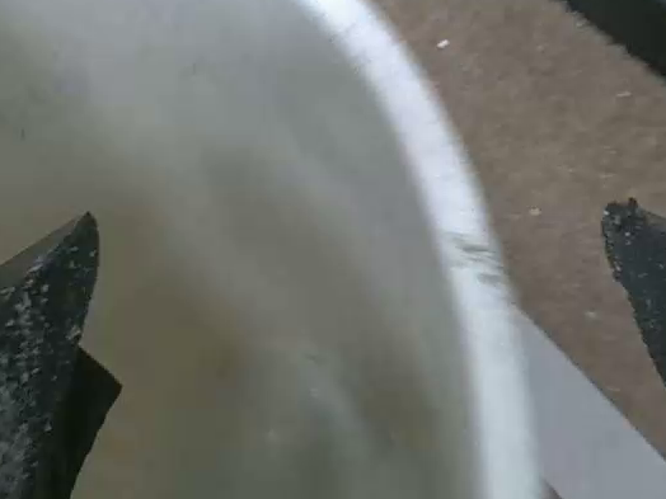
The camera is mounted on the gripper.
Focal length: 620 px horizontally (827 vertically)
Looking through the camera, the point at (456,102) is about 46.1 cm away.
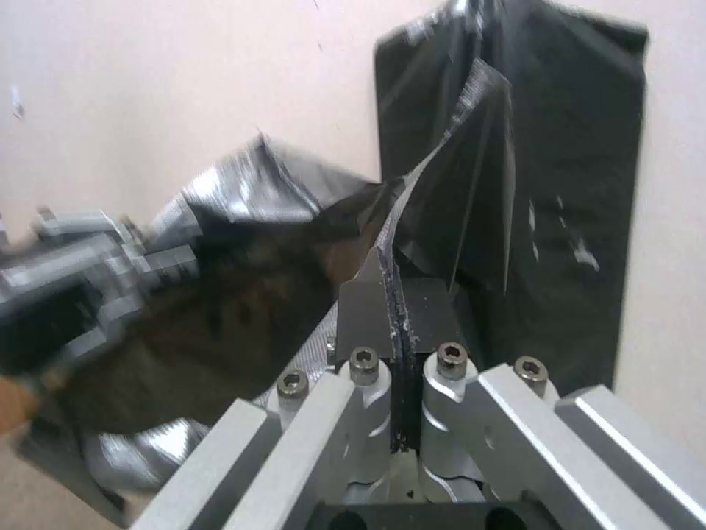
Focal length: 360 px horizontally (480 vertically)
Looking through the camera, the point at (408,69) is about 44.8 cm away.
